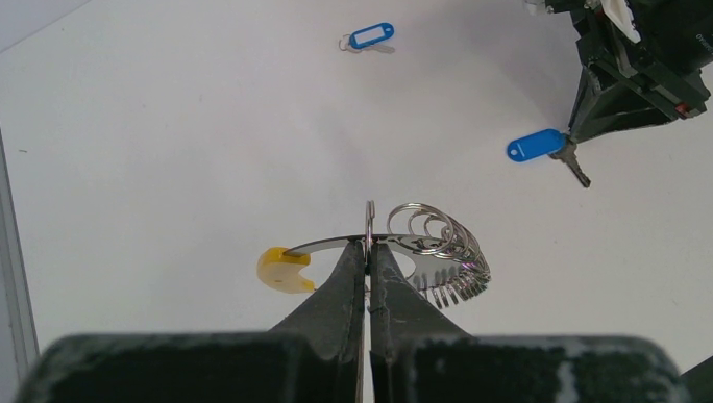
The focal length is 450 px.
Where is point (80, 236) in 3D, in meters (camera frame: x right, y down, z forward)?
(-0.281, 0.036, 0.467)

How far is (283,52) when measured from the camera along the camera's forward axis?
49.3 centimetres

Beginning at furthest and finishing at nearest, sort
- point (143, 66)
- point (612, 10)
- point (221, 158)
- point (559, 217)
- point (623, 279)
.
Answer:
1. point (143, 66)
2. point (221, 158)
3. point (559, 217)
4. point (623, 279)
5. point (612, 10)

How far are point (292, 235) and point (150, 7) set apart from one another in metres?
0.376

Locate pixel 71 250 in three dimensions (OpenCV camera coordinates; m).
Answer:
(-0.288, 0.049, 0.463)

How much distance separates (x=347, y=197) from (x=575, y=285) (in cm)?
20.3

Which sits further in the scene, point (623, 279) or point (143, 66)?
point (143, 66)

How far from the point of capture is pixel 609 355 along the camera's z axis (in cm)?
3.2

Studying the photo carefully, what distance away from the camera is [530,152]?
0.382 m

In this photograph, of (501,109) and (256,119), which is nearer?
(501,109)

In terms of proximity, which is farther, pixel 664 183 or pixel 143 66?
pixel 143 66

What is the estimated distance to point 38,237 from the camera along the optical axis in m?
0.479

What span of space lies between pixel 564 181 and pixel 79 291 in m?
0.460

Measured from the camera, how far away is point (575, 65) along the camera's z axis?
40.5 centimetres

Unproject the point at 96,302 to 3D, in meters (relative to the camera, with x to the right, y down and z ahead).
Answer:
(-0.246, 0.096, 0.434)

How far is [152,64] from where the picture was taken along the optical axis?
0.534 meters

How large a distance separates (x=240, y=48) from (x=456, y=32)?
0.239m

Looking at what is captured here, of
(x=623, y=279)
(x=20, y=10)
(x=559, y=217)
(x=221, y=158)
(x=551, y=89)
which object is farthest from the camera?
(x=20, y=10)

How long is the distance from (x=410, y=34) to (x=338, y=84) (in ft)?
0.299

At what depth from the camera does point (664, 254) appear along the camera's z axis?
0.330 m

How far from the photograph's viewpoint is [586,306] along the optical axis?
13.00 inches

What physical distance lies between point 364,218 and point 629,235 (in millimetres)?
214

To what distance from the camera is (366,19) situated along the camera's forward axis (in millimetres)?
483
